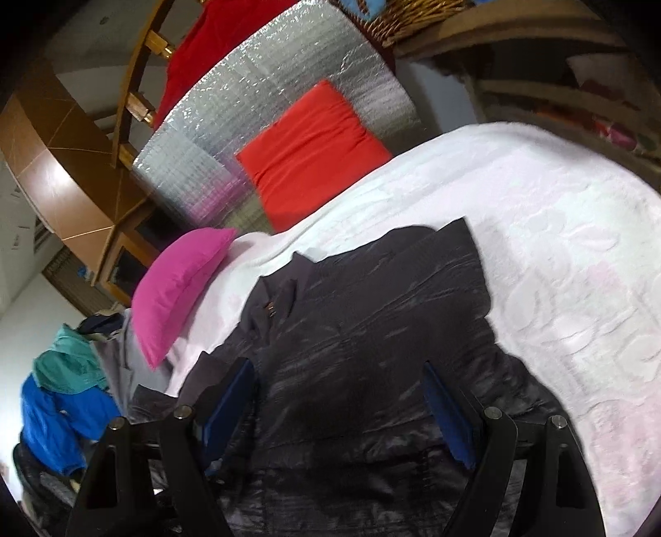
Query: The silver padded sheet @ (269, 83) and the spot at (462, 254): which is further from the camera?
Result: Probably the silver padded sheet @ (269, 83).
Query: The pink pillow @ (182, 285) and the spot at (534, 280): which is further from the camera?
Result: Probably the pink pillow @ (182, 285).
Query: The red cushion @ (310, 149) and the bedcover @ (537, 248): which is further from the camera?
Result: Probably the red cushion.
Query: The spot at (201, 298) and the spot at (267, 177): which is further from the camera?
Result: Probably the spot at (267, 177).
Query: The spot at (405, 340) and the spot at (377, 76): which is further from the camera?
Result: Probably the spot at (377, 76).
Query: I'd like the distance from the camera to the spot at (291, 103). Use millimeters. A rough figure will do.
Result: Depth: 631 millimetres.
